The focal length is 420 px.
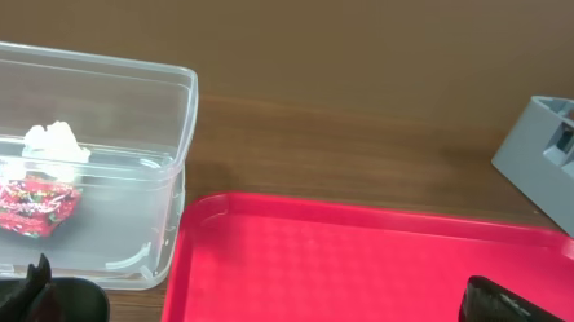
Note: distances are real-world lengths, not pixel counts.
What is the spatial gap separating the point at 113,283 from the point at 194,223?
0.297ft

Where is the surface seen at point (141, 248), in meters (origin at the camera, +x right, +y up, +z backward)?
(-0.109, -0.065, -0.308)

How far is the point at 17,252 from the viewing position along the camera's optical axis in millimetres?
287

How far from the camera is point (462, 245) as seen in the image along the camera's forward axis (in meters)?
0.42

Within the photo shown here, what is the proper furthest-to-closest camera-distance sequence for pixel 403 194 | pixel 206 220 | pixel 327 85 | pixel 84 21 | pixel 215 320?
pixel 327 85 → pixel 84 21 → pixel 403 194 → pixel 206 220 → pixel 215 320

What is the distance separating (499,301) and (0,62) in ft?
1.41

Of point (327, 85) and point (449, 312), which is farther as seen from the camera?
point (327, 85)

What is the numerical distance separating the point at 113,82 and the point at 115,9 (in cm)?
19.3

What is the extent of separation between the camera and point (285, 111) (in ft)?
1.97

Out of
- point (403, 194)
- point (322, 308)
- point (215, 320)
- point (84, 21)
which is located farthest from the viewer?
point (84, 21)

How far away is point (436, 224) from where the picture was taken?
0.42 metres

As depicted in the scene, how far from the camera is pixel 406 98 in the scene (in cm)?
65.6

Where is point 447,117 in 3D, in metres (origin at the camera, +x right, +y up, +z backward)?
(0.256, 0.071, -0.685)

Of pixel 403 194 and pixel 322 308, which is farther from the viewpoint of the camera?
pixel 403 194

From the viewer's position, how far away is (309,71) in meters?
0.61

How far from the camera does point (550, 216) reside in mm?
499

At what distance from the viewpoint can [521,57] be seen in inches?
25.57

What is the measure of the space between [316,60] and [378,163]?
0.18m

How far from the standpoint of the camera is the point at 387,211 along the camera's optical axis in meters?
0.42

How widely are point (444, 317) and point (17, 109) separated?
423 mm

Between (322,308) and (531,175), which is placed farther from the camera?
(531,175)

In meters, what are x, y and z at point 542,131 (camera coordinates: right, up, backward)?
(0.307, 0.036, -0.522)

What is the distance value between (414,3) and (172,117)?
14.84 inches
